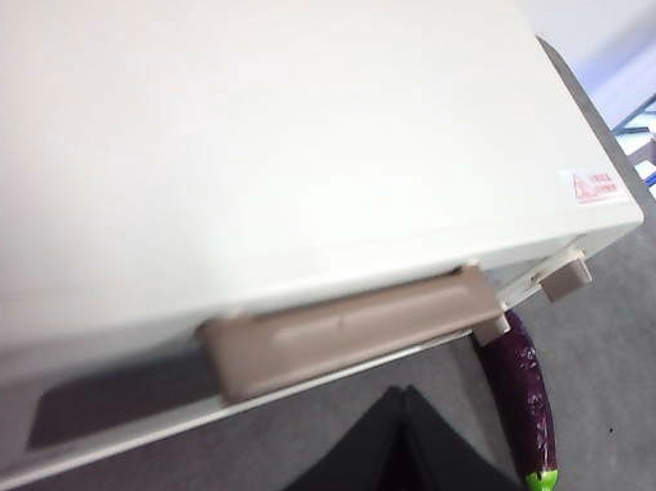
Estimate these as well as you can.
Q: how far sideways is the beige bar handle near (x=347, y=330) from the tool tip
Tell me briefly.
A: 21 mm left.
Q: How far forward, along the gripper's axis, is the beige bar handle near (x=347, y=330) from the tips of the jaws? Tell me briefly.
A: 89 mm more.
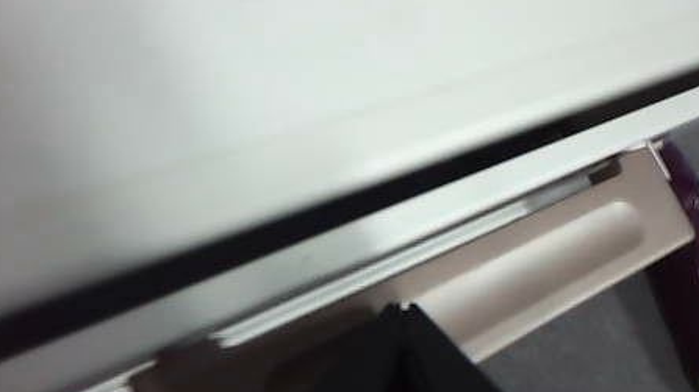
Q: how far sideways is the handle near (x=515, y=278) from the tool tip
Tell me briefly.
A: 23 mm right.
Q: How far forward, along the gripper's axis, is the handle near (x=515, y=278) from the tips of the jaws? Tell me briefly.
A: 27 mm more.
